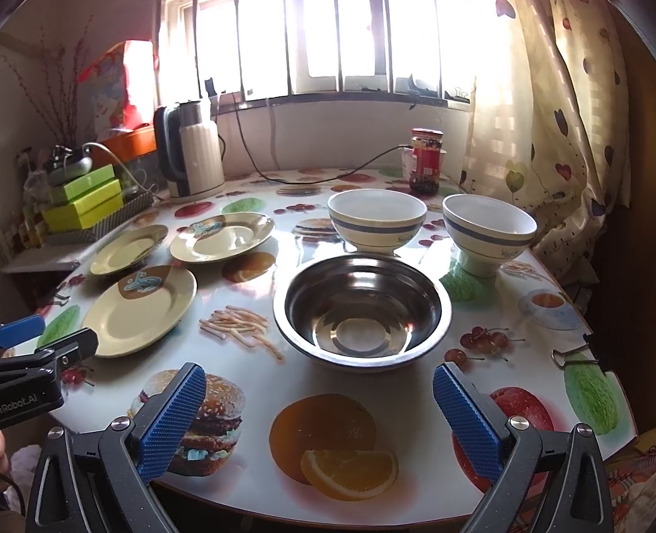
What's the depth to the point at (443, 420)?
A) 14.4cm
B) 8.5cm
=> A)
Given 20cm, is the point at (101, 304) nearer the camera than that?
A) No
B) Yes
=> A)
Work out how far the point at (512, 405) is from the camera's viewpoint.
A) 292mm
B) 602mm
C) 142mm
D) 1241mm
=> C)
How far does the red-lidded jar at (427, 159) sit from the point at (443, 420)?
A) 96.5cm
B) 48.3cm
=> B)
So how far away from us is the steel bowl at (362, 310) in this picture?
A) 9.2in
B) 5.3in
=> A)
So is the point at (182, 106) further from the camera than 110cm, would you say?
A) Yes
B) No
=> B)
